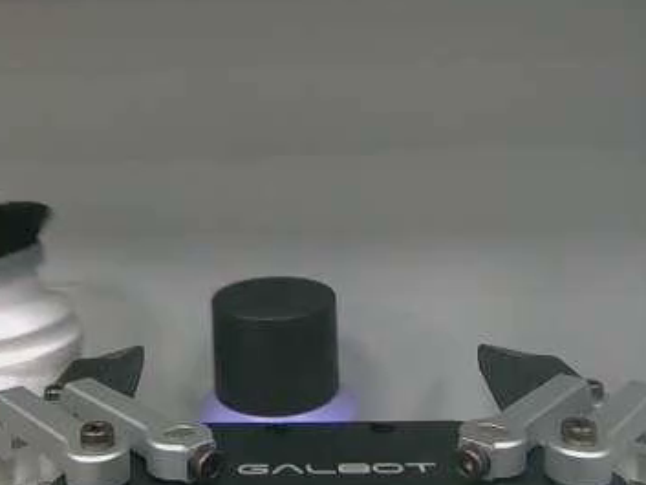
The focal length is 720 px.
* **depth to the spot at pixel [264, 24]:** 22.0 cm
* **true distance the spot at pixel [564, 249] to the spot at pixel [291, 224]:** 8.9 cm
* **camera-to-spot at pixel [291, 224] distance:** 23.6 cm
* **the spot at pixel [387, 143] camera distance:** 22.9 cm
